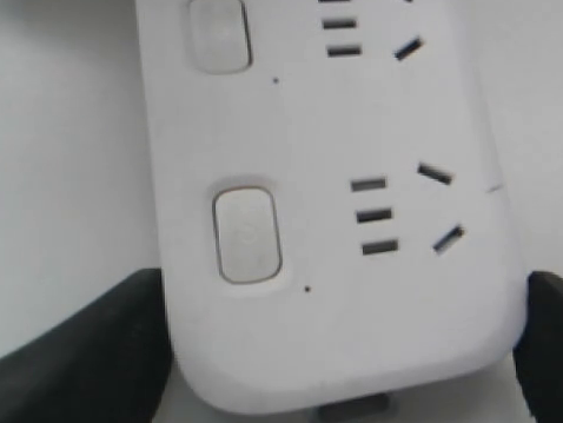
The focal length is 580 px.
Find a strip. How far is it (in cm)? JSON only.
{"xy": [331, 316], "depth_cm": 9.7}
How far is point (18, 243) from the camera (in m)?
0.12
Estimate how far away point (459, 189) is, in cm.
11.0
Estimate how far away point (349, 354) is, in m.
0.10
